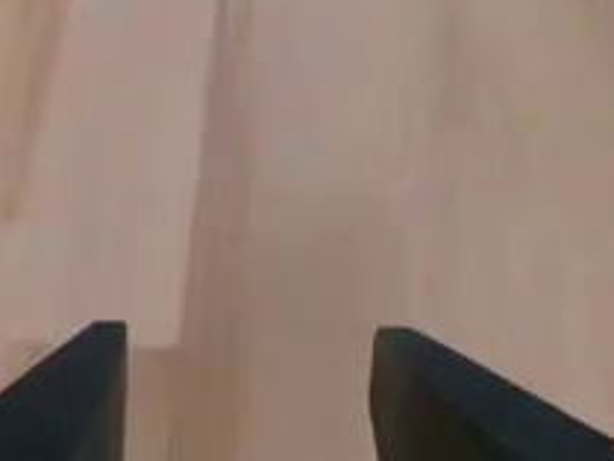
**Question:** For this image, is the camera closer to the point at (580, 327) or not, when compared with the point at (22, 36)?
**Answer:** Yes.

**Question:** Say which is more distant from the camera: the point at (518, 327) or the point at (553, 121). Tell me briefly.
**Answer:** Looks like the point at (553, 121).

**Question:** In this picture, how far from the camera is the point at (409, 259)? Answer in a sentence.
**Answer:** It's roughly 236 mm from the lens.

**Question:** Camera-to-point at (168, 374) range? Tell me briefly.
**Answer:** About 218 mm from the camera.

